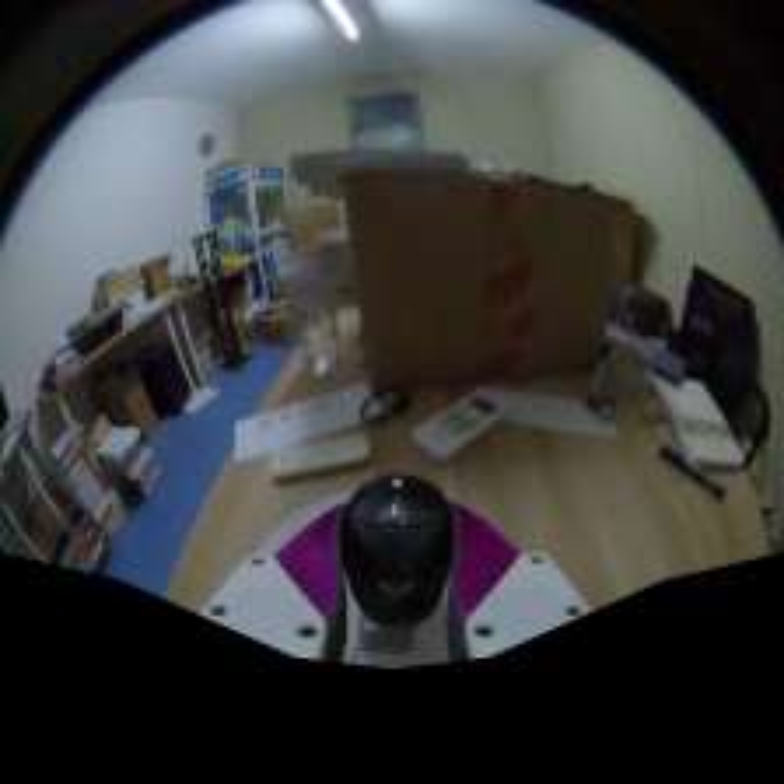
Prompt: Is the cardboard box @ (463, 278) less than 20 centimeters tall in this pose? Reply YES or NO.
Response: NO

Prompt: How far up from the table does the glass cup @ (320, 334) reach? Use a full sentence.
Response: As it sits, the glass cup @ (320, 334) is 11.6 centimeters tall.

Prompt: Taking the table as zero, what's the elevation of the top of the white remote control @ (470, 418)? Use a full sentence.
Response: Measured up from the table, the highest point of the white remote control @ (470, 418) is at 1.9 centimeters.

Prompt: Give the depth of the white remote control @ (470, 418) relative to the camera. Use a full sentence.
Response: The camera sees the white remote control @ (470, 418) at a depth of 37.2 centimeters.

